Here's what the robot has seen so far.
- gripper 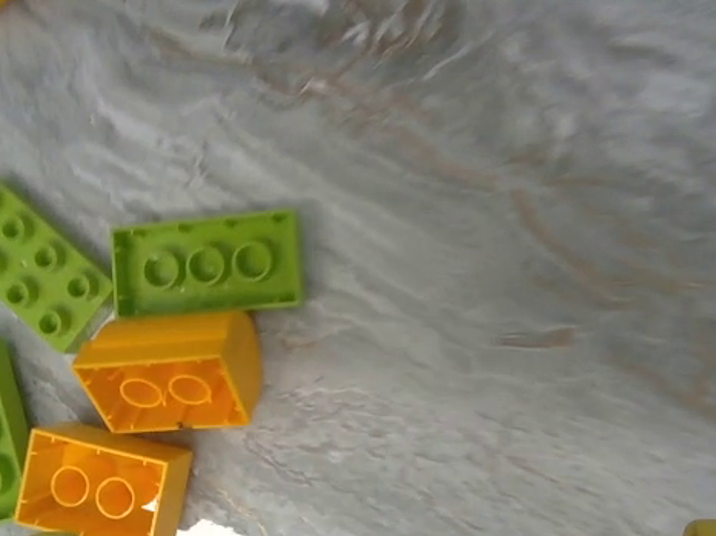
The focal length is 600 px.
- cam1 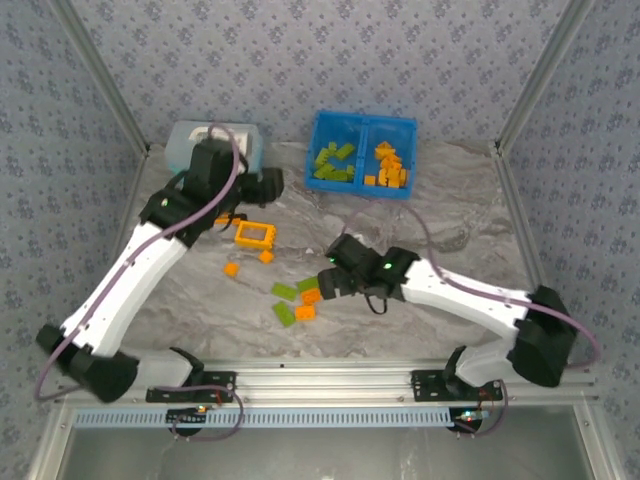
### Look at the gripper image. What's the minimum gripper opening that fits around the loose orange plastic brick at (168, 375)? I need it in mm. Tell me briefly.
Around 37 mm, I'd say.

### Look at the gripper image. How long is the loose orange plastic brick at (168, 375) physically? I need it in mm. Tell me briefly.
56 mm or so.

